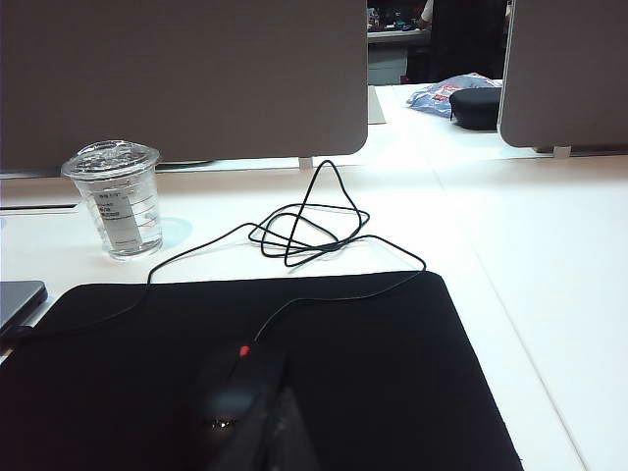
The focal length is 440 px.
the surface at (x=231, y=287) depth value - 425 mm.
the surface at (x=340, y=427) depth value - 278 mm.
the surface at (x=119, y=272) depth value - 471 mm.
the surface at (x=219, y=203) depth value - 621 mm.
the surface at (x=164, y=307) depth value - 401 mm.
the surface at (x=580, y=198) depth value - 564 mm.
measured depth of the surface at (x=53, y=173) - 778 mm.
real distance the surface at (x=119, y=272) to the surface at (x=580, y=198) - 553 mm.
